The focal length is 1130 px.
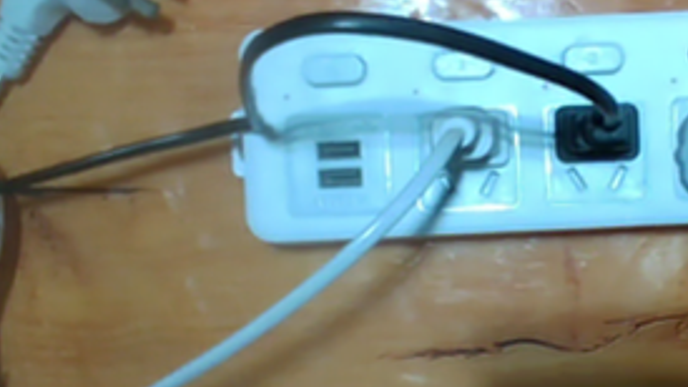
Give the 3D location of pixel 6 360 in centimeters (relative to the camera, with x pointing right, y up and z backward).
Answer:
(-11.6, -5.8, -41.6)

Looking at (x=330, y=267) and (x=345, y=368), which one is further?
(x=345, y=368)

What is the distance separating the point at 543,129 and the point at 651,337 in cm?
8.7

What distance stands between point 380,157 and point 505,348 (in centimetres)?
8.3

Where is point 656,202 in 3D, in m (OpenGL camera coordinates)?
(0.101, -0.003, -0.360)

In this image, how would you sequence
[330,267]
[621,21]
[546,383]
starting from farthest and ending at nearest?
[546,383] → [621,21] → [330,267]

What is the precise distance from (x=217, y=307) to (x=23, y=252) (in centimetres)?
6.9

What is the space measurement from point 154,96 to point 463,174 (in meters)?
0.116

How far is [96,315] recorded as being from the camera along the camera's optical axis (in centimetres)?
41.3

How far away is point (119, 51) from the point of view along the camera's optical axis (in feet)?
1.360

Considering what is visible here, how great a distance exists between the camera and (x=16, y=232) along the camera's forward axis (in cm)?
41.7

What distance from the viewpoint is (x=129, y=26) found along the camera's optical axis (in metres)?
0.414

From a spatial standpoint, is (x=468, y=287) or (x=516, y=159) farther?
(x=468, y=287)

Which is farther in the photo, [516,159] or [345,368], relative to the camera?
[345,368]

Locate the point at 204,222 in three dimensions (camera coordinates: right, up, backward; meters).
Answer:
(-0.048, -0.010, -0.409)

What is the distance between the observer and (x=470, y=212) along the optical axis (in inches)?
14.50

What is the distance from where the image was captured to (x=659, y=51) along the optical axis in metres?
0.359

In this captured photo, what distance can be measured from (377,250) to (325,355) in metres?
0.041

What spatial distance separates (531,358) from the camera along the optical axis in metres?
0.393

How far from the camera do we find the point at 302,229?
1.230 ft

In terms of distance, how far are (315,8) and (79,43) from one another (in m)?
0.083

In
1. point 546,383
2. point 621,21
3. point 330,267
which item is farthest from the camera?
point 546,383

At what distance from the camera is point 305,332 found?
403 millimetres
